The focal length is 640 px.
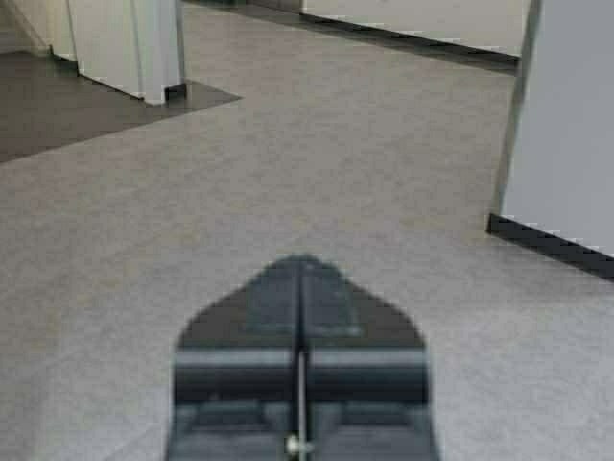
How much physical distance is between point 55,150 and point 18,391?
5.968 ft

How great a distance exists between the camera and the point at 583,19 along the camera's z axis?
2085 mm

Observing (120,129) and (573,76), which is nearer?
(573,76)

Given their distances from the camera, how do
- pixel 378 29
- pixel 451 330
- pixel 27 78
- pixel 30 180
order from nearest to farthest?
pixel 451 330
pixel 30 180
pixel 27 78
pixel 378 29

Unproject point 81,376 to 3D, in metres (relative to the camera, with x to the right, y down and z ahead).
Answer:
(-0.640, 0.362, 1.783)

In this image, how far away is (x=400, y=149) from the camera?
3.39 meters

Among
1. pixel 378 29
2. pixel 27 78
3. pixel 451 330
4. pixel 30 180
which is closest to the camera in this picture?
pixel 451 330

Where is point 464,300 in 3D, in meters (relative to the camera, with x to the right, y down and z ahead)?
(0.535, 0.177, 2.166)

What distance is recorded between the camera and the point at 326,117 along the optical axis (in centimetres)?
380.8

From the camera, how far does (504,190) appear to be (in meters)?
2.49

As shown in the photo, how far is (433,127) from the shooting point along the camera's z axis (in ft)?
12.26

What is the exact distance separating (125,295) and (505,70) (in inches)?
153.65

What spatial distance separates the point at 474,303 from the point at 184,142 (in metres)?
1.89

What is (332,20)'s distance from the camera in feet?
20.38

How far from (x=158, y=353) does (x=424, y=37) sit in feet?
15.02

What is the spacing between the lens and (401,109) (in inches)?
157.09

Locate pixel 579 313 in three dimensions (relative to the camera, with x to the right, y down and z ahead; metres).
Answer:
(0.909, 0.218, 2.119)

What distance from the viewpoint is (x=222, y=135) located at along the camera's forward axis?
3.49m

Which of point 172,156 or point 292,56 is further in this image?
point 292,56

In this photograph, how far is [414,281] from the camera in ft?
7.41

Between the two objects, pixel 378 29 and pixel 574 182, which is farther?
pixel 378 29

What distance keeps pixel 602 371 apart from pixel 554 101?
963 mm

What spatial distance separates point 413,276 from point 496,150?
137.2cm
